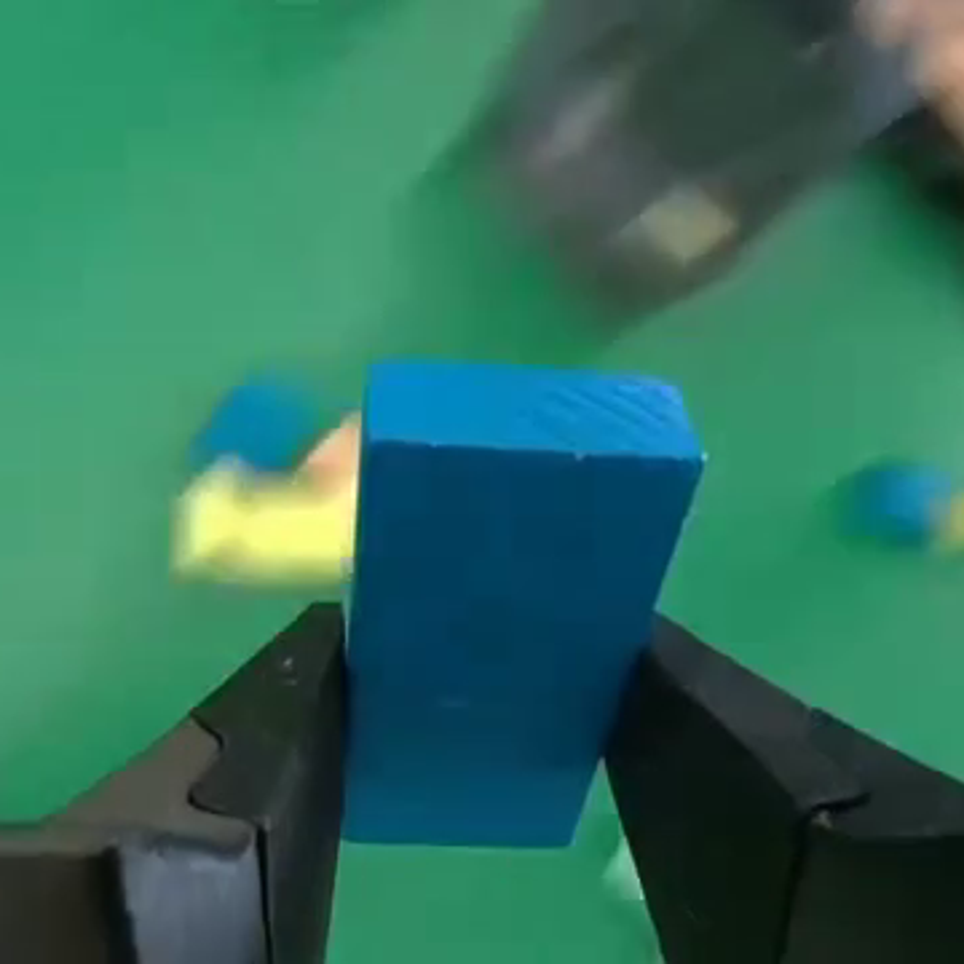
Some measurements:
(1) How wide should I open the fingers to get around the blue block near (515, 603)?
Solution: 3.0 centimetres or so.
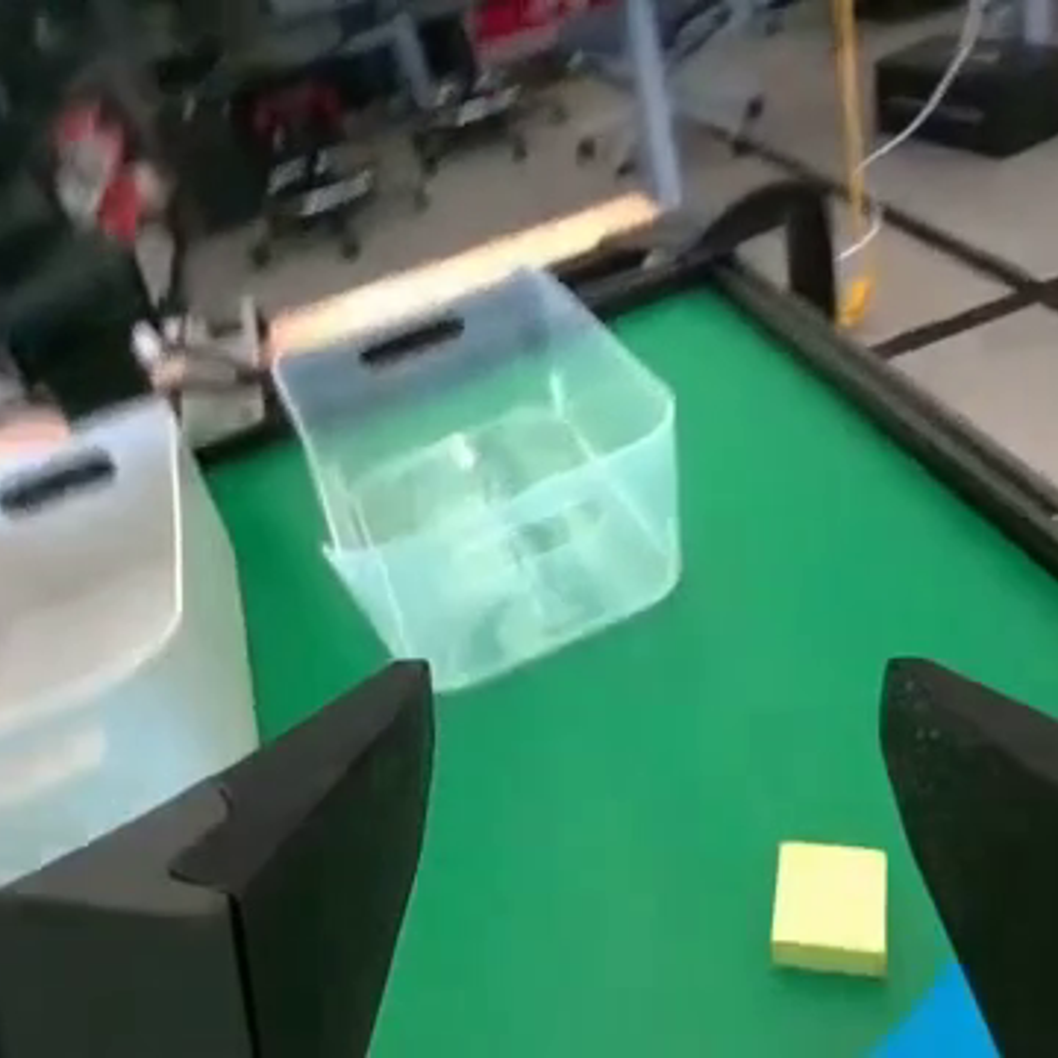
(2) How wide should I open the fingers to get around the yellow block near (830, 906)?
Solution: 2.9 centimetres or so.
